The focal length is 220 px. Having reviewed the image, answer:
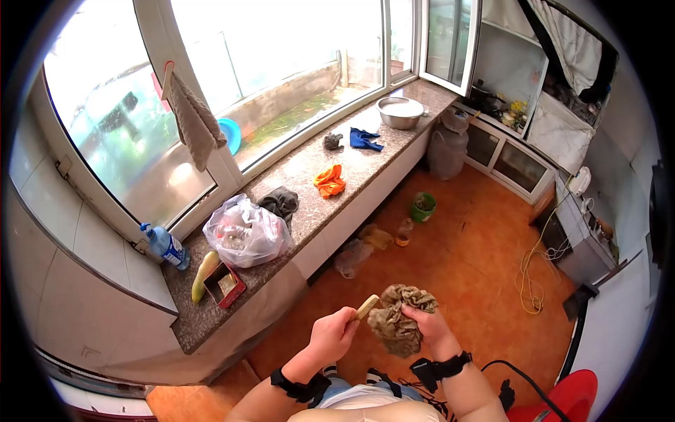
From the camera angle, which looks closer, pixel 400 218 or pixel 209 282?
pixel 209 282

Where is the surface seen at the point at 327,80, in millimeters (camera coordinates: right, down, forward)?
(-161, -2113, 2937)

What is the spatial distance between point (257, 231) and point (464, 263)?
1.43 meters

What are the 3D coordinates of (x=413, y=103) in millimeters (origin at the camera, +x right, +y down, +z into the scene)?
(425, -616, 1036)

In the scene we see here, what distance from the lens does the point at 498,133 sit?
141.5 cm

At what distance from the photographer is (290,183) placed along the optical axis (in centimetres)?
91.3

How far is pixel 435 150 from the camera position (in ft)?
5.17

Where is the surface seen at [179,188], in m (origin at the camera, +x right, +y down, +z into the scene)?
(-1.554, -0.250, 1.700)

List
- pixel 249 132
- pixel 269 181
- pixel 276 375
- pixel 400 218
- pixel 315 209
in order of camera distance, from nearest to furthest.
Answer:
pixel 276 375 < pixel 315 209 < pixel 269 181 < pixel 400 218 < pixel 249 132

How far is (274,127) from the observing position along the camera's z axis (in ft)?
8.40

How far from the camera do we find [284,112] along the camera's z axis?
2.64m

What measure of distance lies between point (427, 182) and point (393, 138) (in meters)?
0.87

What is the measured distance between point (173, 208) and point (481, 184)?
2970mm

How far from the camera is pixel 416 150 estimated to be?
5.431 feet

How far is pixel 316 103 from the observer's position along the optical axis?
293.2cm

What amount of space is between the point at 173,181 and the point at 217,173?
1451 millimetres

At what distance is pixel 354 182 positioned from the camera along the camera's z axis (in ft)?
2.88

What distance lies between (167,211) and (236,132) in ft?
3.93

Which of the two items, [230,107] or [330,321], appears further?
[230,107]

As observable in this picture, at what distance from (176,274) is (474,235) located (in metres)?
1.92

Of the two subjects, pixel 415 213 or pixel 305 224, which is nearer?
pixel 305 224

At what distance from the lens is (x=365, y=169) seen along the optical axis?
0.91 metres

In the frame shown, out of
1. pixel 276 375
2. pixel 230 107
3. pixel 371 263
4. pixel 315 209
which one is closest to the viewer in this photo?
pixel 276 375
